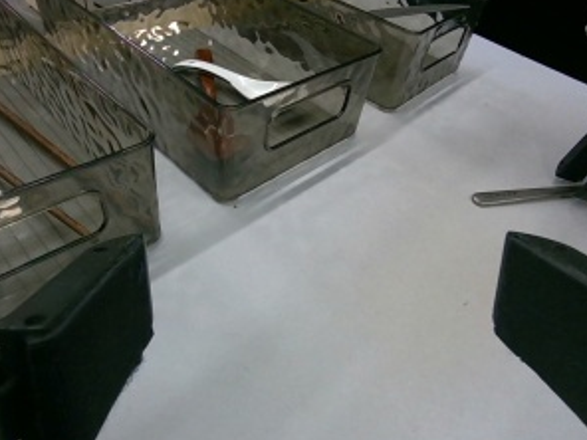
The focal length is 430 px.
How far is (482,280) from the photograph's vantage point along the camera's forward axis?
0.916ft

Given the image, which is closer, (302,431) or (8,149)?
(302,431)

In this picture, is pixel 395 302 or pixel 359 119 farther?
pixel 359 119

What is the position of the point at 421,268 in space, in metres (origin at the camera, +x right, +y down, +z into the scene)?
(0.083, 0.032, 0.279)

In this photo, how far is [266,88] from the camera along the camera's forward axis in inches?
14.99

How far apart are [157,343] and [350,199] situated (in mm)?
167

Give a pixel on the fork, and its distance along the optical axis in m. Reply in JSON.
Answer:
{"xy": [526, 195], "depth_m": 0.344}

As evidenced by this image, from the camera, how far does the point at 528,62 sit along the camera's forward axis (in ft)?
1.745

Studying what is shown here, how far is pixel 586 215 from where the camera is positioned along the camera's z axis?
34.2 centimetres

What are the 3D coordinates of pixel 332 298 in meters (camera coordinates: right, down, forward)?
(0.023, 0.046, 0.254)

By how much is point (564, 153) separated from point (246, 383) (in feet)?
1.186

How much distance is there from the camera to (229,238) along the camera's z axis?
27.5 centimetres

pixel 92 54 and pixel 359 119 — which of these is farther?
pixel 359 119

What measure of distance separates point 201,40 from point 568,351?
45.8 centimetres

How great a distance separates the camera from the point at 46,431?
6.1cm

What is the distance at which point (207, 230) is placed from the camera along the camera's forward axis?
0.276 metres

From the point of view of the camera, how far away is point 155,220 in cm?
25.2

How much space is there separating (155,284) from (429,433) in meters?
0.163
